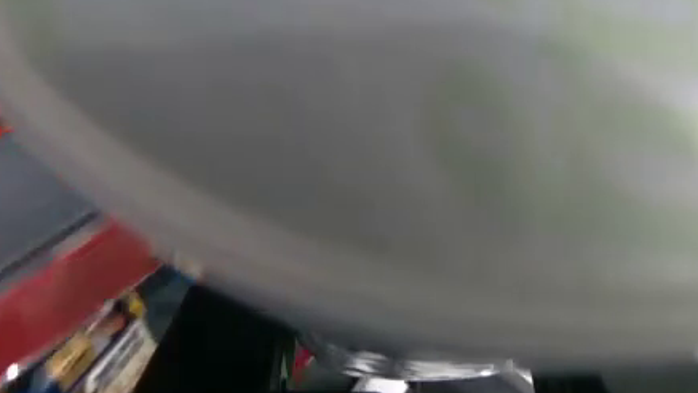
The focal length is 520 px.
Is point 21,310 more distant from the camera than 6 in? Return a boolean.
True

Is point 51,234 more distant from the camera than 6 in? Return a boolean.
True

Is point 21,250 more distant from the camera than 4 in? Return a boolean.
True

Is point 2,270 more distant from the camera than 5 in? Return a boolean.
True

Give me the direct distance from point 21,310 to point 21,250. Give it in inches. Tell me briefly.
Measured in 3D, the distance from point 21,310 to point 21,250 is 1.2 in.

